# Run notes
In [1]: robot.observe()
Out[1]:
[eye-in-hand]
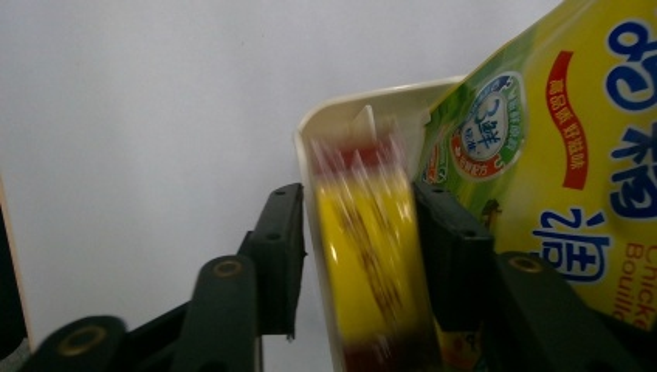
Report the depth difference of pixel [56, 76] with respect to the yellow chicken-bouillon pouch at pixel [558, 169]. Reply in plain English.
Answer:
Subtracting the depth of the yellow chicken-bouillon pouch at pixel [558, 169] from that of pixel [56, 76] gives 0.095 metres.
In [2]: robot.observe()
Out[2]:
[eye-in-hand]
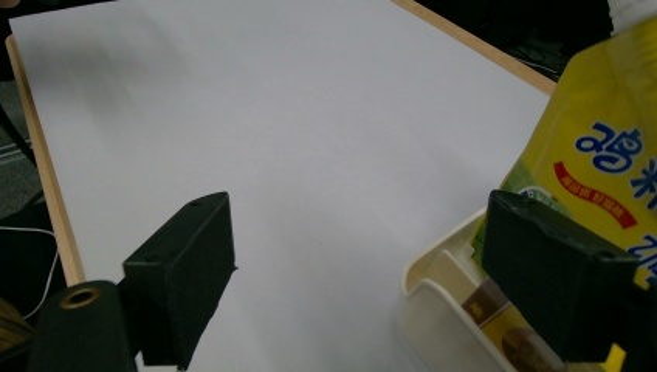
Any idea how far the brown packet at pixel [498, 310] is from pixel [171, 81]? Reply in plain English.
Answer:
The segment joining the brown packet at pixel [498, 310] and pixel [171, 81] has a length of 0.382 metres.
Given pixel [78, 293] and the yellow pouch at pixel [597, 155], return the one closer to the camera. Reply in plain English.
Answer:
Between pixel [78, 293] and the yellow pouch at pixel [597, 155], the one more in the foreground is pixel [78, 293].
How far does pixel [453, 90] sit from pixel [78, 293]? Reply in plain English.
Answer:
The distance from pixel [78, 293] to pixel [453, 90] is 0.420 metres.
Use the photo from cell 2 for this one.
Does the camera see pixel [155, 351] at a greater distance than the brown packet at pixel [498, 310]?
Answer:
No
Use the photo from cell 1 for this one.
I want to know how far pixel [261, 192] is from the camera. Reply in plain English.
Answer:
Seen from the camera, pixel [261, 192] lies at a depth of 0.204 metres.
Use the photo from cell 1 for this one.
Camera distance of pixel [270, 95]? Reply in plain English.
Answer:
From where the picture was taken, pixel [270, 95] is about 0.207 metres away.
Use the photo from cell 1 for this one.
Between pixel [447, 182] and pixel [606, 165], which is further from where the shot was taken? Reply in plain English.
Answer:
Checking pixel [606, 165] against pixel [447, 182], the farther from the camera turns out to be pixel [447, 182].
